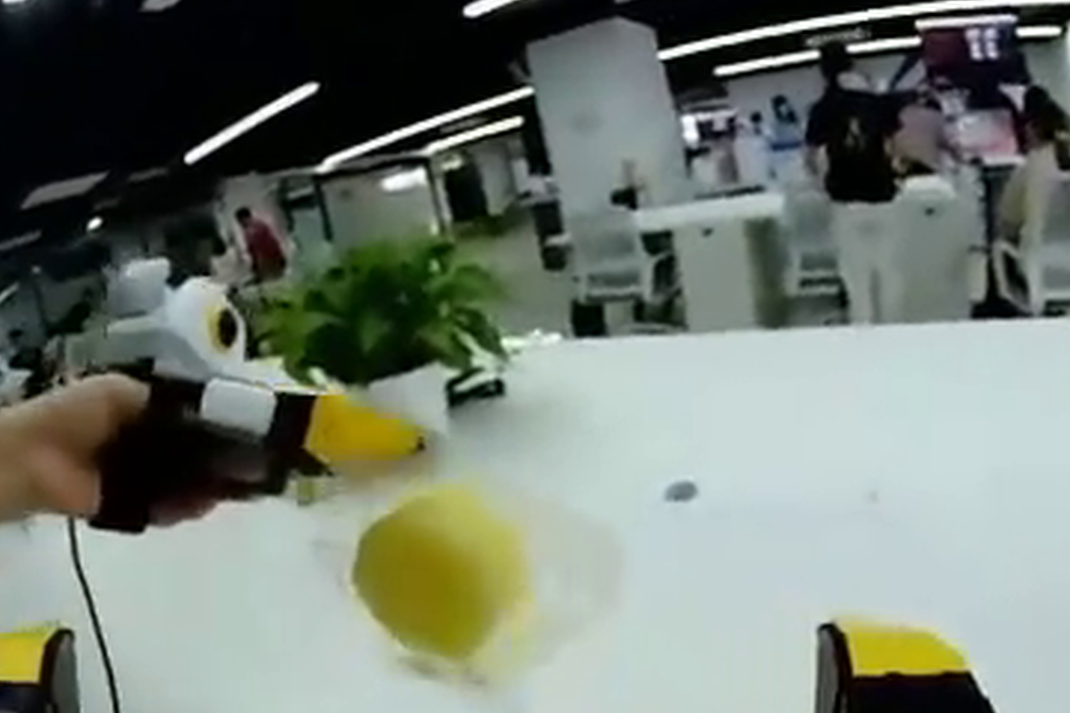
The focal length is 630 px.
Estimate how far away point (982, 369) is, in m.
0.648
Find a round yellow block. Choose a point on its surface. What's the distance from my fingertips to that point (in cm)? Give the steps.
Where the fingertips would meet: pixel (497, 618), depth ~ 12.8 cm
Round yellow block: pixel (444, 571), depth ~ 26.0 cm
Ahead = object depth - fingertip depth = 26.0 - 12.8 = 13.2 cm
Right of the fingertips ~ -1.2 cm
Down from the fingertips ~ 3.5 cm
Straight-line distance = sqrt(ahead**2 + right**2 + down**2) = sqrt(13.2**2 + (-1.2)**2 + 3.5**2) = 13.7 cm
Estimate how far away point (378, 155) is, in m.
5.756
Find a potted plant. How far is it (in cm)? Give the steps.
Position in the image: (396, 319)
Edges: (363, 387), (422, 238)
Size in pixels = sqrt((422 - 363)**2 + (387 - 238)**2) = 160 px
Real size ~ 23.4 cm
Depth = focal length * real size / size in pixels = 630 * 23.4 / 160 = 92.1 cm
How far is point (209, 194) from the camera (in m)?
5.518
